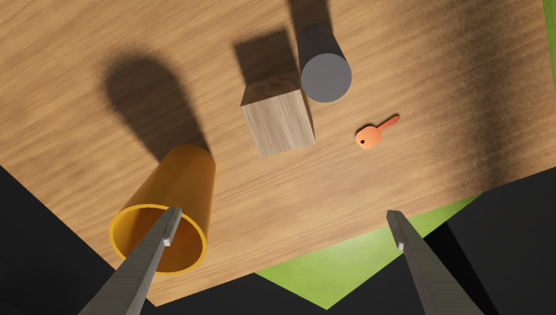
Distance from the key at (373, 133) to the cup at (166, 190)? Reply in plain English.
The direct distance between the cup at (166, 190) and the key at (373, 133) works out to 18.6 centimetres.
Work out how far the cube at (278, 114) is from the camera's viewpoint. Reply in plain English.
The cube at (278, 114) has a depth from the camera of 26.4 centimetres.
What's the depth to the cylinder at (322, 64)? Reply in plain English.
The image puts the cylinder at (322, 64) at a depth of 20.3 centimetres.
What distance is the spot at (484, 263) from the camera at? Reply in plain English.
Judging by eye, the spot at (484, 263) is 166.5 centimetres from the camera.
